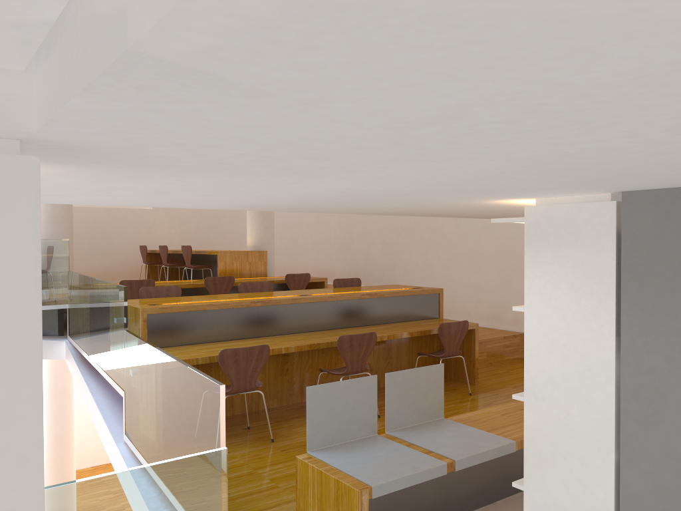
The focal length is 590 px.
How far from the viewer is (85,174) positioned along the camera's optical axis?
1.36 meters

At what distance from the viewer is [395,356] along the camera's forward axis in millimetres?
5812

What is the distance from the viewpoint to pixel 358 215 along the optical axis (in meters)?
9.72

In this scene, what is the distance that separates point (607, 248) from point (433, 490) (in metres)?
2.13

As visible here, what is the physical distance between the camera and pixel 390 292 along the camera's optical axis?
582 centimetres

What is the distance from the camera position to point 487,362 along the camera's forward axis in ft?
21.9

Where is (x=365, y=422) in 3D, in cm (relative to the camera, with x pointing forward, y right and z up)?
(319, 13, -90)

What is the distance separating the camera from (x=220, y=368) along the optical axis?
15.5 feet

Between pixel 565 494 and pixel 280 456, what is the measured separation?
2226 mm

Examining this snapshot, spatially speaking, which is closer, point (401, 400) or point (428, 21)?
point (428, 21)

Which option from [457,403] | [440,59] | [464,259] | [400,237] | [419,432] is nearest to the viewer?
[440,59]

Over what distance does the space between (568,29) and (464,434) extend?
3.07 metres

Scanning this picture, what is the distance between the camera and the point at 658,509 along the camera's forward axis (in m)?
1.77

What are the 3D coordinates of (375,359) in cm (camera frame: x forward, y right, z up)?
(566, 34, -100)

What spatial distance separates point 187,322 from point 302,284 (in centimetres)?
322

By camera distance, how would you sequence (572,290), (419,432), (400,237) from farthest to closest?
(400,237), (419,432), (572,290)

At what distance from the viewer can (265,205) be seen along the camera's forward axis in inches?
96.2

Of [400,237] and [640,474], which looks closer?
[640,474]

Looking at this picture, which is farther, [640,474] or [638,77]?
[640,474]

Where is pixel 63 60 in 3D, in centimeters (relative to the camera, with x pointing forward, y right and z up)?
(69, -32, 23)

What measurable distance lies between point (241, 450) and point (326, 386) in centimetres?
127

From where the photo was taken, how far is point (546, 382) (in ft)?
6.81

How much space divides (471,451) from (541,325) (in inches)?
45.3
